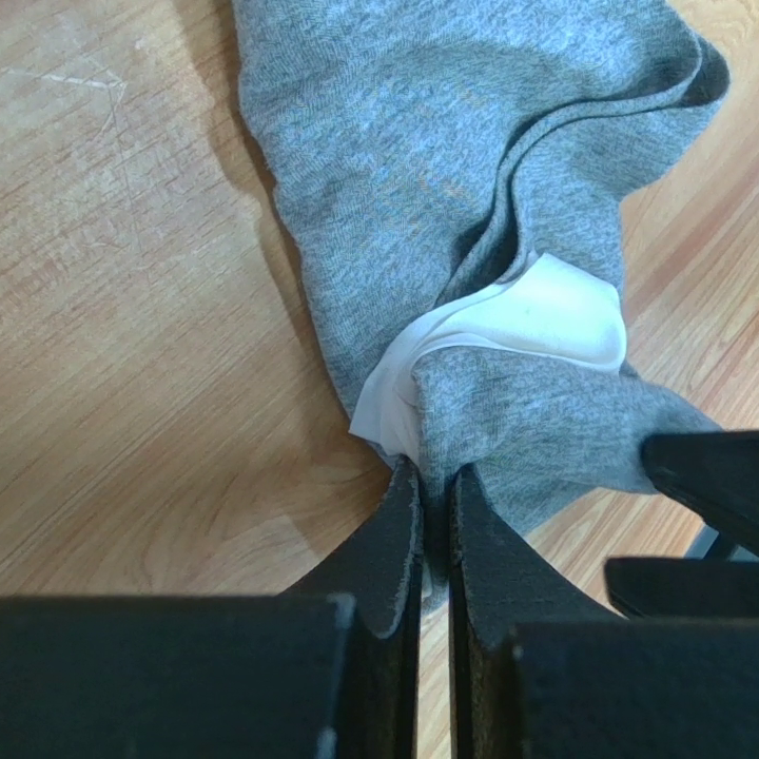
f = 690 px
**Question:** I need to line up with the smooth white waistband located at (x=536, y=316). How far sideways, in centimetres?
**Answer:** right by 2.0 cm

**Question:** I need to line up with the underwear located at (x=455, y=190). How far sideways, in centimetres?
**Answer:** right by 0.3 cm

**Question:** how far forward along the approach axis is the underwear located at (x=455, y=190) relative to the finger tips
[centimetres]
**Answer:** 3.6 cm

**Question:** Along the line the hand is pointing, how far ahead of the fingertips does the smooth white waistband located at (x=536, y=316) lie, in centimetres?
**Answer:** 2.3 cm

